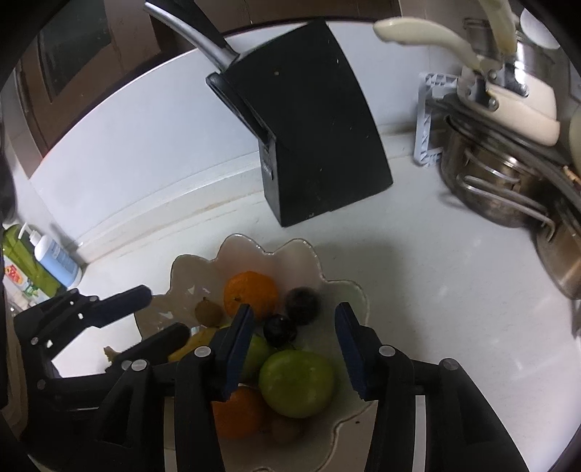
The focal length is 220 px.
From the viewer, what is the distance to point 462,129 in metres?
0.199

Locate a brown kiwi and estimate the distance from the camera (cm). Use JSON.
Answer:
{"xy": [208, 313], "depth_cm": 19.1}

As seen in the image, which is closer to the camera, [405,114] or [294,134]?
[294,134]

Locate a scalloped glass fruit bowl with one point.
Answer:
(203,264)

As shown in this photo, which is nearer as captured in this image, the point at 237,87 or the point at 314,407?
the point at 314,407

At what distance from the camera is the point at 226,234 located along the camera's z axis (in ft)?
0.975

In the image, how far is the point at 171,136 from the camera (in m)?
0.254

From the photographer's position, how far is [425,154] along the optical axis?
0.298 metres

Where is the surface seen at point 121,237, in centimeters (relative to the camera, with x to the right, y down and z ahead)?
(-32.4, -2.2, 33.0)

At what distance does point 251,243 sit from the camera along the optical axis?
7.47 inches

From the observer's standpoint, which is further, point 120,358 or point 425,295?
point 425,295

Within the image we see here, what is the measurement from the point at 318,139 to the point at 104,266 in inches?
17.10

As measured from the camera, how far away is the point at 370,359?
0.240 ft

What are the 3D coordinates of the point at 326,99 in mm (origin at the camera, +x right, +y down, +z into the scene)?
(31, -141, 175)

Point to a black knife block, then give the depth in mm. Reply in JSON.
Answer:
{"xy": [309, 134], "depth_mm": 198}

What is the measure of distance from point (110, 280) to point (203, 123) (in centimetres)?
30.1

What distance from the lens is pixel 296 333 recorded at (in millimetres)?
168

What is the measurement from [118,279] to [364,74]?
50.4cm

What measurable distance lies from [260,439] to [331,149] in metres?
0.265

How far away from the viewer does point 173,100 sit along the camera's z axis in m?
0.217
